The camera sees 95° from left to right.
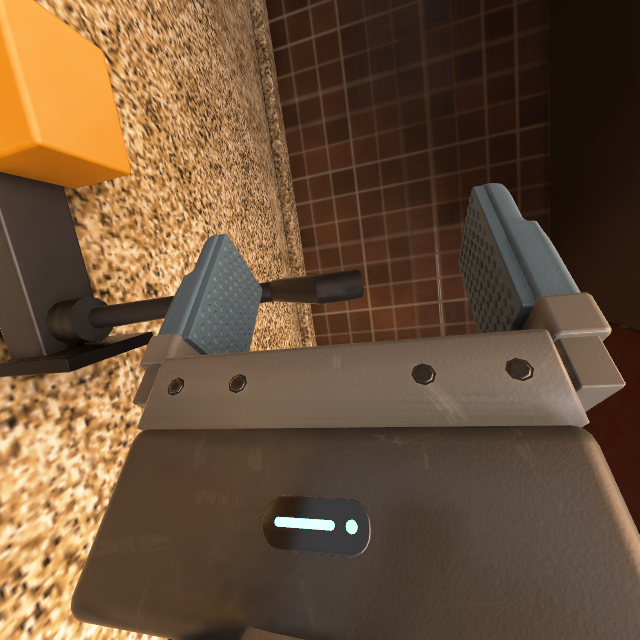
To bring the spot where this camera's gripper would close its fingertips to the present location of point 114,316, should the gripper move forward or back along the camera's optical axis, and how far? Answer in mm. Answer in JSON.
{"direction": "forward", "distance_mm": 53}

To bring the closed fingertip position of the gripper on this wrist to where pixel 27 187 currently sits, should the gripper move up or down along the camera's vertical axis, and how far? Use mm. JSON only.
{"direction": "up", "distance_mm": 46}

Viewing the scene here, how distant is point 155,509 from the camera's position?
0.193 feet

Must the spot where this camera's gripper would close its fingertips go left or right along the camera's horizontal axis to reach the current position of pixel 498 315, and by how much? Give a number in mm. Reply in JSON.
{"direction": "right", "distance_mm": 42}

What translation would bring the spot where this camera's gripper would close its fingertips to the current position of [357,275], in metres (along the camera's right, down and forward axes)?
(0.008, 0.008, 0.023)

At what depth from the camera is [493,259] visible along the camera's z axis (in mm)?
87

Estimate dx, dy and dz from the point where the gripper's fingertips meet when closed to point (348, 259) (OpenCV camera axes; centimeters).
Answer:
(6.4, -12.9, 64.6)

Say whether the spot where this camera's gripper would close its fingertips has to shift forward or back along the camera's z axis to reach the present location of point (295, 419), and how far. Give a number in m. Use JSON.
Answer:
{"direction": "back", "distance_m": 0.064}

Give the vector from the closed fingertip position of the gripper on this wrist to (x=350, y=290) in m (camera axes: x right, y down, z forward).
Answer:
(0.004, 0.016, 0.022)

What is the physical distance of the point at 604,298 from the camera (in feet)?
1.505

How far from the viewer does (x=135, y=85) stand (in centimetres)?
29.1

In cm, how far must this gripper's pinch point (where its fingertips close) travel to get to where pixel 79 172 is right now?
16.6

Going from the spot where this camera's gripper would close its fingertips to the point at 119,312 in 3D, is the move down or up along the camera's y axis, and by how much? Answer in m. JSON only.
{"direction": "down", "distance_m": 0.027}

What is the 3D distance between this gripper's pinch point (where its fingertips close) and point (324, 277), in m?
0.025

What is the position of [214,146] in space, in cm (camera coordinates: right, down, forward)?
(-15.3, -25.2, 42.4)

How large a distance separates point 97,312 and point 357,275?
15.9cm

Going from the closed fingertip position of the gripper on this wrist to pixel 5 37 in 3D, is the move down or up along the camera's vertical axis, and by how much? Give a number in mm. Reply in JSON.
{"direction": "up", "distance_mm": 91}

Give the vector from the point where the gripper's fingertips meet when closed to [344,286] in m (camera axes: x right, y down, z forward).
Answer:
(0.001, 0.014, 0.021)
